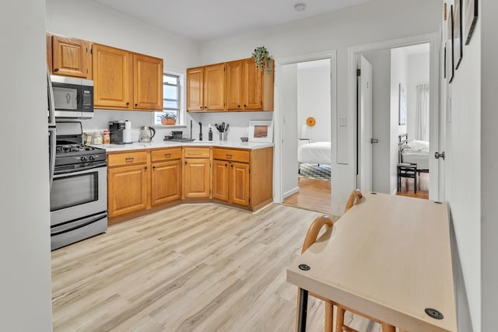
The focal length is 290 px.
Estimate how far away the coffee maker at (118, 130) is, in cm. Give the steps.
Edge pixels: (117, 120), (117, 144)
Real size ~ 31.5 cm
Size in the image = 144 - 120 = 24 px
Depth = focal length * real size / size in the image = 290 * 31.5 / 24 = 380.6 cm
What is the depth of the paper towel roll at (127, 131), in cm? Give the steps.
Edge pixels: (127, 120), (127, 143)
Real size ~ 31.7 cm
Size in the image = 143 - 120 = 23 px
Depth = focal length * real size / size in the image = 290 * 31.7 / 23 = 399.7 cm
